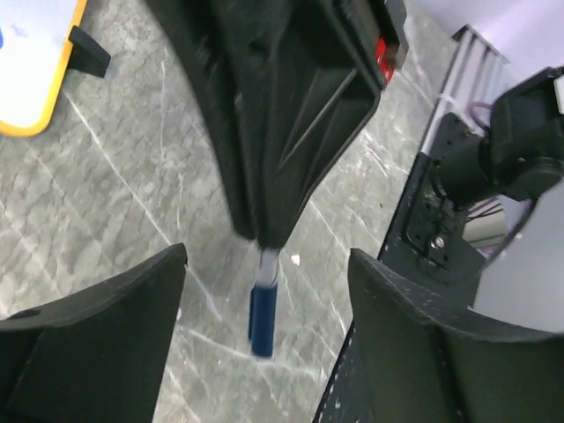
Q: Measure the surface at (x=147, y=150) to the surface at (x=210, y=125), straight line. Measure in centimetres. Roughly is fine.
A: Around 17 cm
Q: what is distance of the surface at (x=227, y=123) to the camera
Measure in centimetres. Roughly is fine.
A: Around 13 cm
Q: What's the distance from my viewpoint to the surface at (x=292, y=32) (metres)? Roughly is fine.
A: Around 0.11 m
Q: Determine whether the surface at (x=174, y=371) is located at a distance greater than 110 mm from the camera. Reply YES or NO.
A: YES
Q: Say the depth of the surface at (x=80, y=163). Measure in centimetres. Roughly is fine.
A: Around 25 cm
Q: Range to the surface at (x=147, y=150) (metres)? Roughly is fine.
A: Around 0.27 m
